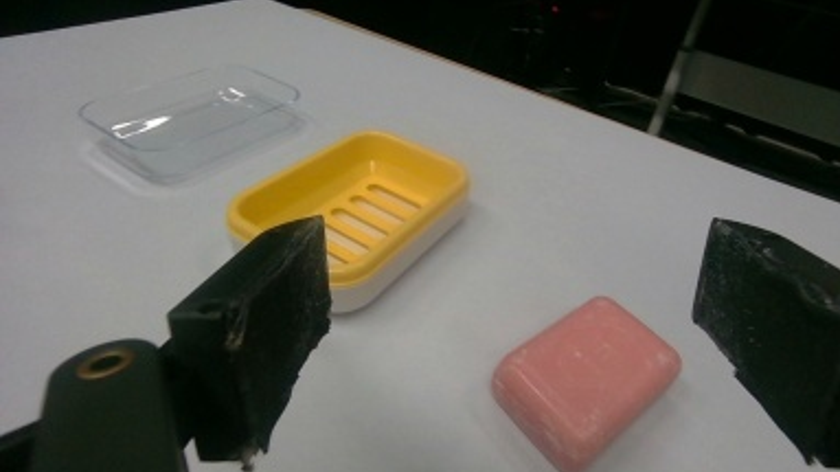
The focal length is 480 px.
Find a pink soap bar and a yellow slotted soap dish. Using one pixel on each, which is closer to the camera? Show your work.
Pink soap bar: pixel (586, 380), depth ≈ 20.2 cm
Yellow slotted soap dish: pixel (354, 218), depth ≈ 29.8 cm
Depths: 20.2 < 29.8
Closer: pink soap bar
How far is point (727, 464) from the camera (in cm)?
21.2
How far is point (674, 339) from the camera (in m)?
0.265
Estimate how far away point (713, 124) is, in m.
1.890
